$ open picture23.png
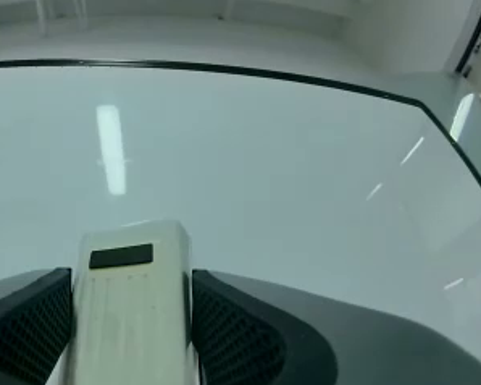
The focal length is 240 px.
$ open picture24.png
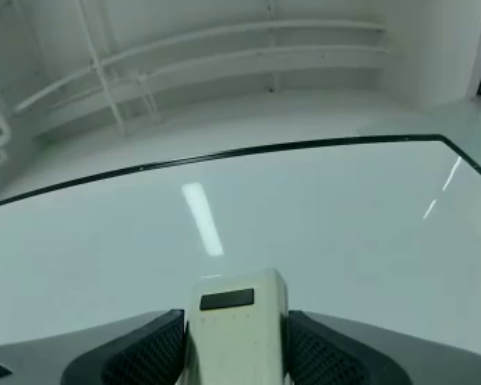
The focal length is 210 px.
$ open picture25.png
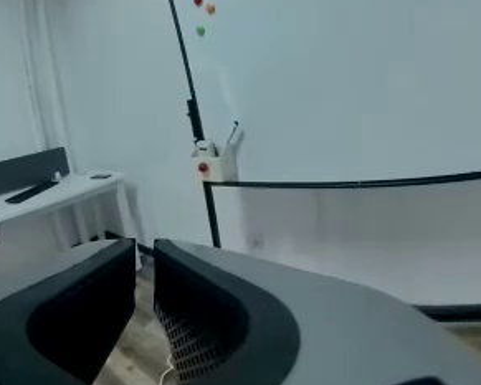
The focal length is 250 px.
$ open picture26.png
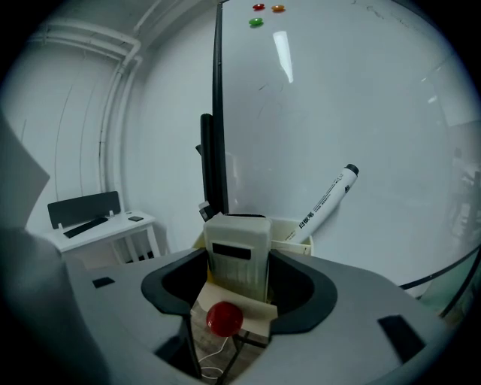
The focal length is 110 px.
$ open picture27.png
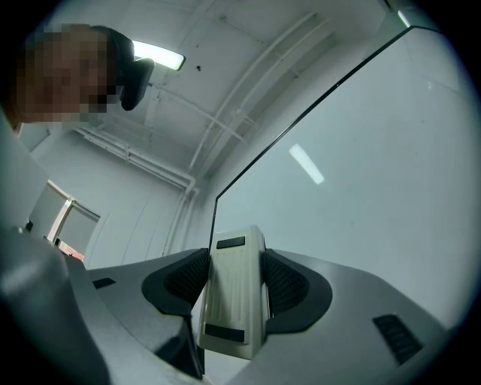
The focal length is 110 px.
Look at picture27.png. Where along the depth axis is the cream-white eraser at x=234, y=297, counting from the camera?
0.064 meters.
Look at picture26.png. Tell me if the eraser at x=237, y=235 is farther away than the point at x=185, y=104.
No.
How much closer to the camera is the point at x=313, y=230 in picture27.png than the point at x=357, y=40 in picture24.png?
1.505 meters.
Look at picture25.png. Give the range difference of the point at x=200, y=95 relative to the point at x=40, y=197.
-0.395 meters.
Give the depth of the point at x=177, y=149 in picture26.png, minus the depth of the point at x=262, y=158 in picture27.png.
0.383 meters.
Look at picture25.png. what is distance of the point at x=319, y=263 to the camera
1.326 meters.
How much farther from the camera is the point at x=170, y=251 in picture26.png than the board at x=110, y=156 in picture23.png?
0.839 meters.
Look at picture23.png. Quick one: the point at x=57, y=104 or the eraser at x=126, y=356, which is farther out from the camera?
The point at x=57, y=104.
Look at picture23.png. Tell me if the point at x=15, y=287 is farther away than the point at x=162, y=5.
No.
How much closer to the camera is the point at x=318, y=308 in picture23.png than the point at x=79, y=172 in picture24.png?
1.214 meters.
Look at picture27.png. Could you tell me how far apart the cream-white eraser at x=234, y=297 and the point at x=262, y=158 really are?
0.358 meters.
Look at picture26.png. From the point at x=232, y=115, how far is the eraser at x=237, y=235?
0.162 meters.
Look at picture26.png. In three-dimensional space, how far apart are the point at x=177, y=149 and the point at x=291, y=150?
0.838 meters.
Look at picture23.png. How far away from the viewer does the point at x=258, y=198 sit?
0.195 meters.
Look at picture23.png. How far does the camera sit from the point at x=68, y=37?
1.111 meters.
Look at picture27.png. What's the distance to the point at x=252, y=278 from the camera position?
0.071 meters.
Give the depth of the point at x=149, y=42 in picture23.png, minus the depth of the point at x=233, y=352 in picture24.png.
1.166 meters.
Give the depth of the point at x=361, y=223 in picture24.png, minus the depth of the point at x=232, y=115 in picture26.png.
0.045 meters.
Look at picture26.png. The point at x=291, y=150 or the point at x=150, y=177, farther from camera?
The point at x=150, y=177.
